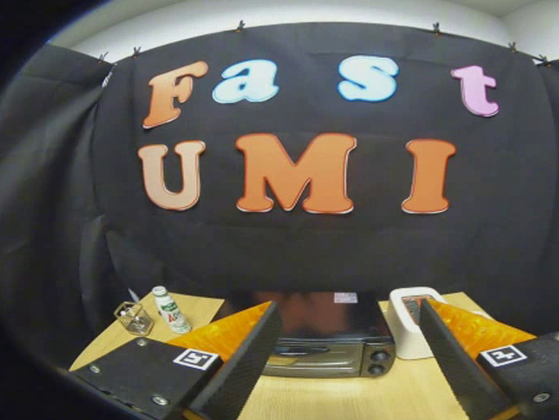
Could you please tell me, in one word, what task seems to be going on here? Manipulation
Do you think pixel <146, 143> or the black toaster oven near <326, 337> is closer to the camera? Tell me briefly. It's the black toaster oven near <326, 337>.
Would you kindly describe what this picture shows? A gripper with two dark and orange fingers faces a black toaster oven, a white bottle and a white boxy object, with colourful letters on a black curtain behind them.
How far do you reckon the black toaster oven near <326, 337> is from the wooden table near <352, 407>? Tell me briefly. Around 20.2 cm, point to point.
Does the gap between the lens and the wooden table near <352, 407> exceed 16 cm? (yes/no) Yes.
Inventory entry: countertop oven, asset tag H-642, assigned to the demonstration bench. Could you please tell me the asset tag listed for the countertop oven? The asset tag listed is H-642.
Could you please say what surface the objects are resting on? They are resting on a light wooden table.
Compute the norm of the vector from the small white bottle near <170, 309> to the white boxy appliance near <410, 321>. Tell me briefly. Best guess: 63.6 cm.
